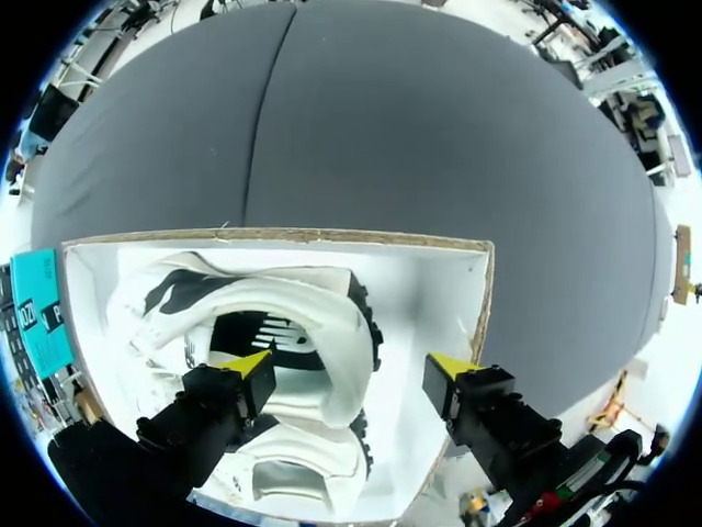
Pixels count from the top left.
How far away does the spot at (309, 193) sit from the point where this was shot in cm?

19.2 centimeters

How far into the scene is the spot at (386, 438), counting from the camera in cm?

22.0 centimeters

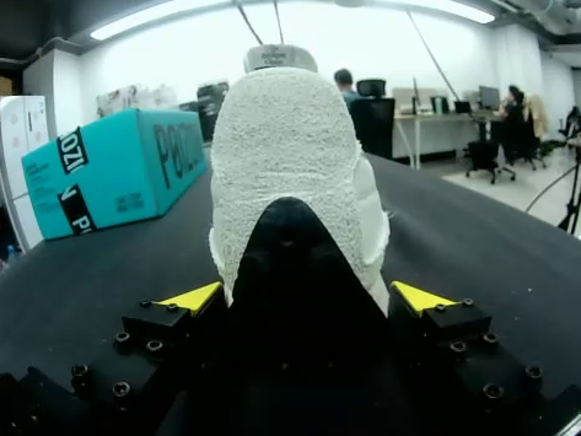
How far away does the spot at (458, 66) sit from the point where this was shot in cm?

296.1 centimeters

How far into the scene is the spot at (227, 59), counting from the camera in cm?

266.0 centimeters

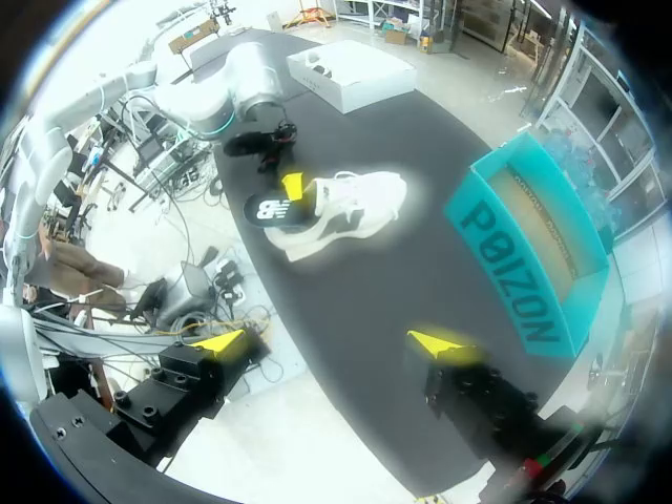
How far away does the spot at (338, 80) sit from the point where this was shot in cm?

53.1 centimeters

How far into the scene is the spot at (212, 428), counting from the camera in cm?

100.5 centimeters

